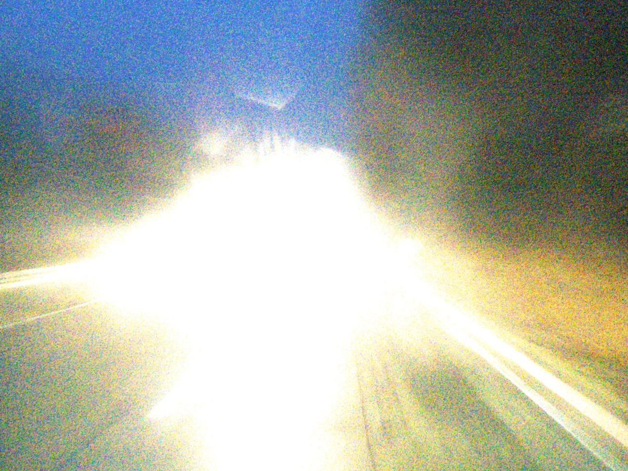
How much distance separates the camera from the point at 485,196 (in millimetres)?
39392

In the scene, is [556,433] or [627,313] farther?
[627,313]

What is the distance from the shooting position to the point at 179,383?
8.19m

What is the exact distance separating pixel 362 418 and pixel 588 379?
2.71 meters

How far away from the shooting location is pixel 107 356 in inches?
399

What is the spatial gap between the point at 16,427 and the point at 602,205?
1566cm

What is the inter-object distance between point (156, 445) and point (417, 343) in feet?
20.9

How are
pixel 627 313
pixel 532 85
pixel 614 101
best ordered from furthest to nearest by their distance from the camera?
1. pixel 532 85
2. pixel 614 101
3. pixel 627 313

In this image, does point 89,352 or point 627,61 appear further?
point 627,61

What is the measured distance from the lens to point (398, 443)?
616 centimetres

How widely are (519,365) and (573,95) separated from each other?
1343 centimetres

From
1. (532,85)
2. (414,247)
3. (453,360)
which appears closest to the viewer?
(453,360)

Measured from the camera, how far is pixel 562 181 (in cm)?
2094

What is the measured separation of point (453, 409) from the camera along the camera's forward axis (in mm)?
7286

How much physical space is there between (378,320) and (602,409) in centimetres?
770

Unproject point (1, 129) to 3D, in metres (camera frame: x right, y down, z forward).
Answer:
(-22.73, -7.37, 59.15)

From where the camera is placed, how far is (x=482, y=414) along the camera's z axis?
23.2 ft

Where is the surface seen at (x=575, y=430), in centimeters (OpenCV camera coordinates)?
(216, 153, 646)

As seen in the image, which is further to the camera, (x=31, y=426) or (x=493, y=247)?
(x=493, y=247)

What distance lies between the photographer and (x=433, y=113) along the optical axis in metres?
39.2

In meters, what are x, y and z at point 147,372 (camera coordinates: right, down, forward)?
(-1.88, 1.48, 9.10)

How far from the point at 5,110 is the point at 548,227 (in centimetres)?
4722

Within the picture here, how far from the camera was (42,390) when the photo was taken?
796cm
